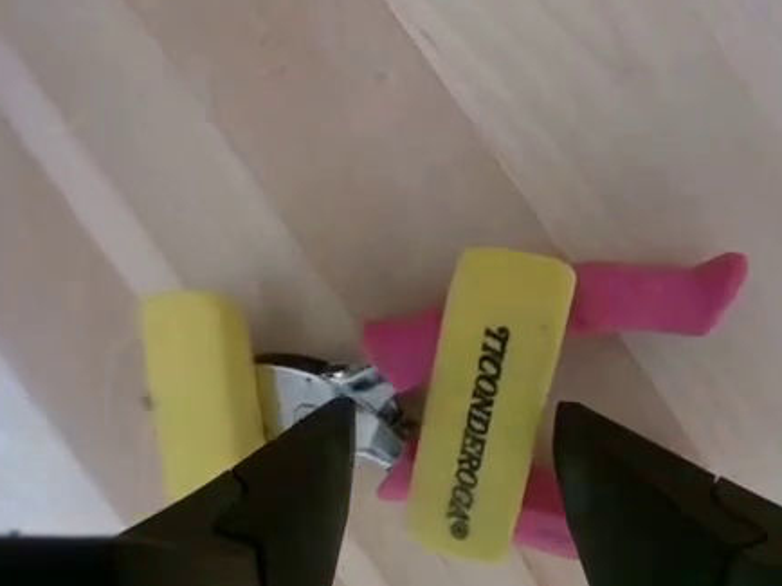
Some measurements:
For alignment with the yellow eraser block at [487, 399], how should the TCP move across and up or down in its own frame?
right: 0.7 cm; up: 0.4 cm
